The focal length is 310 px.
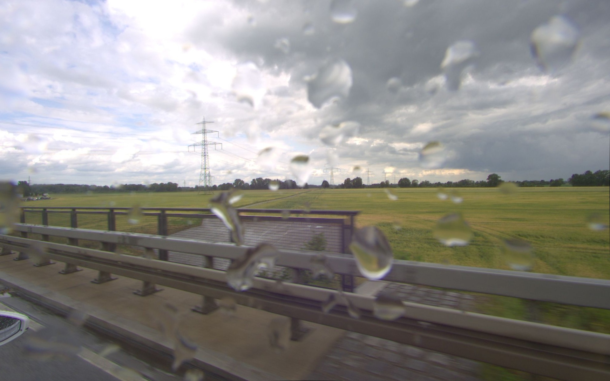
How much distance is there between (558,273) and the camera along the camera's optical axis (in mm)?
18115

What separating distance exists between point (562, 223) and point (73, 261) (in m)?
52.0

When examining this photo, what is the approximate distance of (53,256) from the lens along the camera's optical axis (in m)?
5.78

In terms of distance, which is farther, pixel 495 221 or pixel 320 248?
pixel 495 221

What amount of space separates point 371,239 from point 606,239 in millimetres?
21676

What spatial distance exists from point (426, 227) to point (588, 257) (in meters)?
18.2

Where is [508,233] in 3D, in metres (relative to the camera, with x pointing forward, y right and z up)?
(33.36, 21.77, -3.82)

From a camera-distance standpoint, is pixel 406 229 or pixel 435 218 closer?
pixel 406 229

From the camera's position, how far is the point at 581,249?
985 inches

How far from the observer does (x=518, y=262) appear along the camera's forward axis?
20.3m

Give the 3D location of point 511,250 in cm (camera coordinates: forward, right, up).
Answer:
(2403, 1586, -402)

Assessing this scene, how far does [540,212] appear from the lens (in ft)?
185

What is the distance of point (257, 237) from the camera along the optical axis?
4.71 meters

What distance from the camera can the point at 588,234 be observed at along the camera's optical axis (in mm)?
31846

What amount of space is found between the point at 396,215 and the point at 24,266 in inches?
2109

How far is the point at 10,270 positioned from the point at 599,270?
26.3 meters

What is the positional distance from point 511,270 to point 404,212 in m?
41.0

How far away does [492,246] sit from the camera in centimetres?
2644

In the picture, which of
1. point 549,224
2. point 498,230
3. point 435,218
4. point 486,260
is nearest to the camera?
point 486,260

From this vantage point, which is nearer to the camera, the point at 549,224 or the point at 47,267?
the point at 47,267

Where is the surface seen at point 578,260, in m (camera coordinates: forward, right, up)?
(20.63, 18.04, -4.08)

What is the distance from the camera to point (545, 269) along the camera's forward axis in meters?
18.7

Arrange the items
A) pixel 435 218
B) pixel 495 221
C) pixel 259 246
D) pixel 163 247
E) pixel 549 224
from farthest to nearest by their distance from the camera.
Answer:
pixel 435 218 > pixel 495 221 > pixel 549 224 > pixel 259 246 > pixel 163 247
